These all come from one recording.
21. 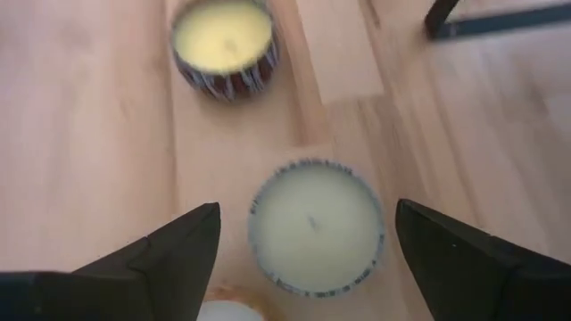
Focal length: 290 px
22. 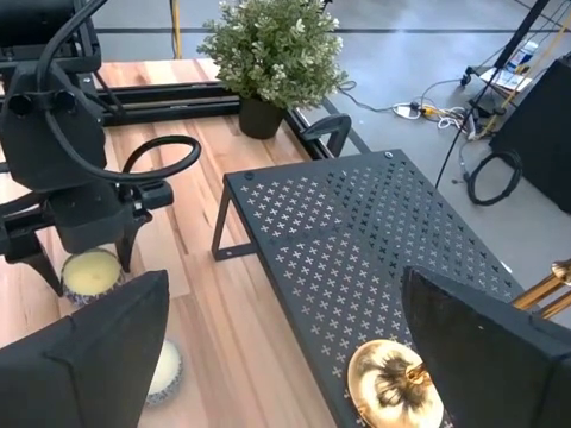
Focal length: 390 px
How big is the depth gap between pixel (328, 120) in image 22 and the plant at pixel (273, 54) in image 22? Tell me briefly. by 13.4 cm
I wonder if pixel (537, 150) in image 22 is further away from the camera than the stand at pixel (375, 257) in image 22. yes
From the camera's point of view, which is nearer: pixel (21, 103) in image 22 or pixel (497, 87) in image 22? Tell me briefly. Pixel (21, 103) in image 22, by the look of it.
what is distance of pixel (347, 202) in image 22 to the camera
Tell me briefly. 38.2 cm.
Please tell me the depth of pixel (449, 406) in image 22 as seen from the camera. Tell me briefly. Approximately 9.0 cm.
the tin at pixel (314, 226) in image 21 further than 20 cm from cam no
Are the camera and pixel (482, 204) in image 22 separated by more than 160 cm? yes
